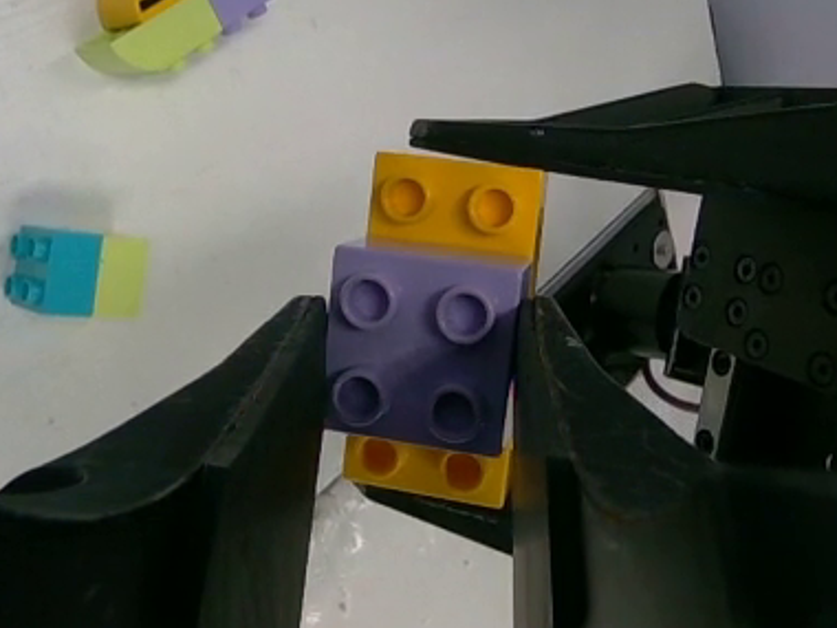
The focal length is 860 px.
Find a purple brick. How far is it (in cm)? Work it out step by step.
Location: (419, 349)
Edges: (408, 442), (433, 254)
Size in pixels = sqrt((433 - 408)^2 + (442 - 254)^2) = 190 px
Real size ≈ 3.2 cm
Distance = focal length * real size / size in pixels = 860 * 3.2 / 190 = 14.5 cm
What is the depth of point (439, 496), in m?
0.159
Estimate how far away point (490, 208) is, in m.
0.156
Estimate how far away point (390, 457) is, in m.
0.158
